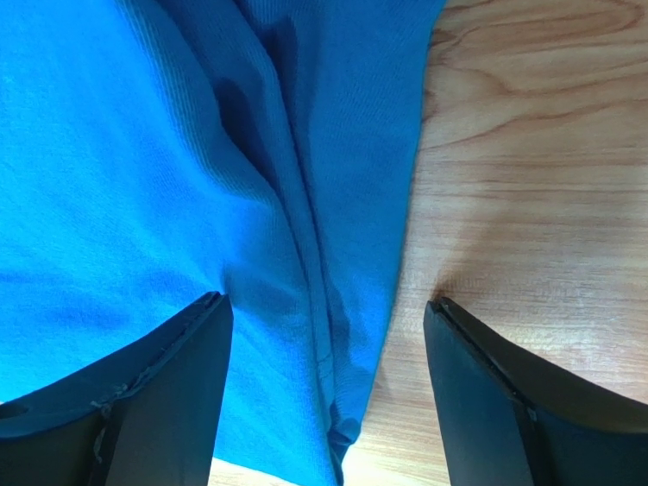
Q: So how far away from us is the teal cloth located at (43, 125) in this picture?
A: about 129 mm
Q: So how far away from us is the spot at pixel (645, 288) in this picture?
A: about 125 mm
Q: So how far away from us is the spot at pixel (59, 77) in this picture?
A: about 120 mm
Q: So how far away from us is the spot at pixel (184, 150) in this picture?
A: about 116 mm
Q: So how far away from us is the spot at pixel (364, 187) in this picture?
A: about 122 mm
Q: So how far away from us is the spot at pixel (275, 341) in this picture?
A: about 149 mm
